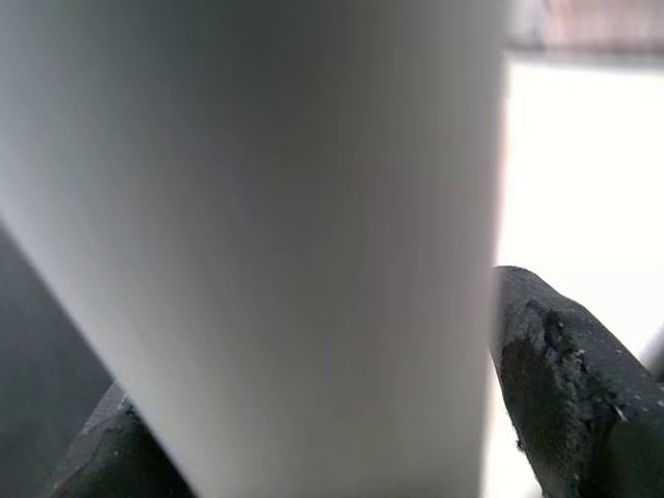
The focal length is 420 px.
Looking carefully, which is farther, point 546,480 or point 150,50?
point 546,480

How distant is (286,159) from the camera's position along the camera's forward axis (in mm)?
42

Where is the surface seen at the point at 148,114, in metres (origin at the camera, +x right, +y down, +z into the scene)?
(-0.018, -0.013, 0.041)

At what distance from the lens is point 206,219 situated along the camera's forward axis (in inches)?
1.82

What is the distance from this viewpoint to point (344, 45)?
3.4 centimetres

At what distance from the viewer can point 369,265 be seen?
0.149 ft

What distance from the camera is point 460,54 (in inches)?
1.40

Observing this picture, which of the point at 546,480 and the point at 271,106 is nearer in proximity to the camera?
the point at 271,106

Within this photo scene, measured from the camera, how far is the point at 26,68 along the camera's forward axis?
36 mm

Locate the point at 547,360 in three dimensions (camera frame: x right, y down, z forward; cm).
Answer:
(3.4, 1.8, 6.6)

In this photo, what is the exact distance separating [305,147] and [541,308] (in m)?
0.044

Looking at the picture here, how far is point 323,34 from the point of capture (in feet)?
0.107

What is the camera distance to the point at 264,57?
36 millimetres

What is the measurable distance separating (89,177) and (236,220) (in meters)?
0.015

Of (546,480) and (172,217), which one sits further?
(546,480)

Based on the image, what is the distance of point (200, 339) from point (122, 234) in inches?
0.64

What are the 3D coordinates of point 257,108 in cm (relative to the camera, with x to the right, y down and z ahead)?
(-0.7, -1.3, 3.9)

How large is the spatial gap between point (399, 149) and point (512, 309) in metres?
0.039

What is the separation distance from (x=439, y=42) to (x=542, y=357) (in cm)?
5.3

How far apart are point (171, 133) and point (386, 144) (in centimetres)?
2.1

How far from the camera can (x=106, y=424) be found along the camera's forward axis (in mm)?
61
